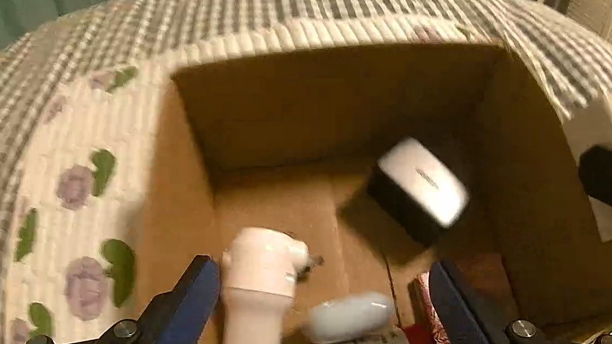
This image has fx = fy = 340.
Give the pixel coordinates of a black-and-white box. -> (418, 190)
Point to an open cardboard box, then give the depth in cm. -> (544, 160), 17.1 cm
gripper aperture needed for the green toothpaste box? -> I can't tell, because I don't see any green toothpaste box.
